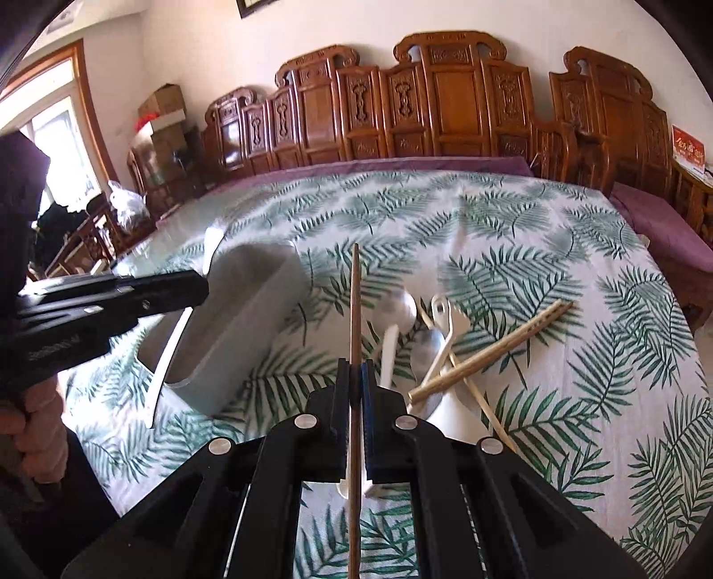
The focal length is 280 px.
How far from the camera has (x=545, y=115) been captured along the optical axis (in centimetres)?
76.7

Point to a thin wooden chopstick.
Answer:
(355, 303)

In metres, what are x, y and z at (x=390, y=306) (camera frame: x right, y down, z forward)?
(0.036, 0.006, 0.279)

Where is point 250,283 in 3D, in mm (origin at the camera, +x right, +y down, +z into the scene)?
(-144, -24, 359)

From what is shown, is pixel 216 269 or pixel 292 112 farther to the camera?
pixel 292 112

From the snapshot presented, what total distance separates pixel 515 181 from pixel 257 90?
1.596 metres

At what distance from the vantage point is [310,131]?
125.9cm

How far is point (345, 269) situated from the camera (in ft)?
1.121

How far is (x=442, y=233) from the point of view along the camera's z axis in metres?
0.366

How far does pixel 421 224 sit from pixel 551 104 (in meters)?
1.110

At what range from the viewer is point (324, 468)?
2.57 inches

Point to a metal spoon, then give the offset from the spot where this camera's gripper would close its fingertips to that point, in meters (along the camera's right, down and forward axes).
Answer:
(427, 351), offset (0.059, 0.006, 0.092)

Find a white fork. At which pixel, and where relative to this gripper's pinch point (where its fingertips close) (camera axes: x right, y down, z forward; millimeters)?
(454, 321), offset (85, -19, 98)

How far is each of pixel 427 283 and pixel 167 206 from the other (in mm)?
1900

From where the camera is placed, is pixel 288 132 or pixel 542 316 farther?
pixel 288 132

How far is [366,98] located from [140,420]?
4.666 ft

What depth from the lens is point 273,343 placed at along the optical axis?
0.895 ft

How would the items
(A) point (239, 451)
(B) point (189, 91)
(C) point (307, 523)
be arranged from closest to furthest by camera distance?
1. (A) point (239, 451)
2. (C) point (307, 523)
3. (B) point (189, 91)

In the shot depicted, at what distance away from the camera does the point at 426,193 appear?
0.482 meters

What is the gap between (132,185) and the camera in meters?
1.436
